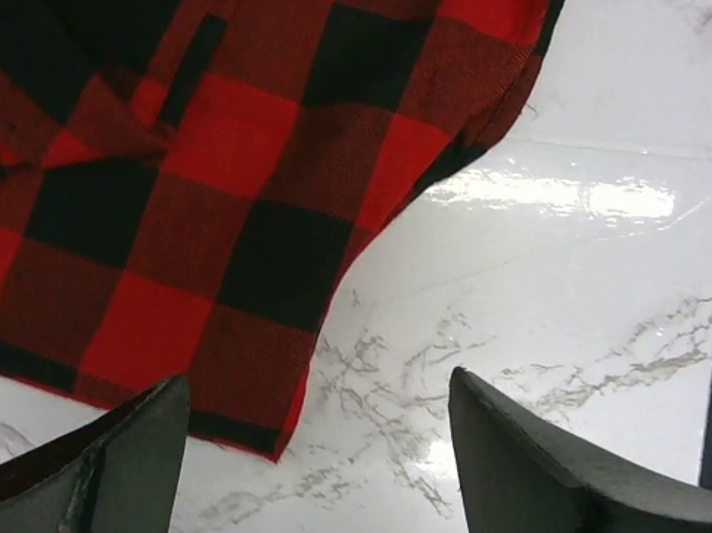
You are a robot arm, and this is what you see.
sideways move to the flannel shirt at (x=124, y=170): 70 millimetres left
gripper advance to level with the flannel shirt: 93 millimetres
